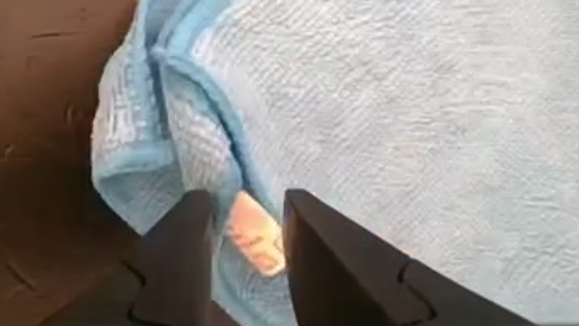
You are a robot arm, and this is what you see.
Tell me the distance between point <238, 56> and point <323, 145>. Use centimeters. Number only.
3.4
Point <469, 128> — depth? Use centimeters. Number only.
17.5
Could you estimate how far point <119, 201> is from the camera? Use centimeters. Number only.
12.8
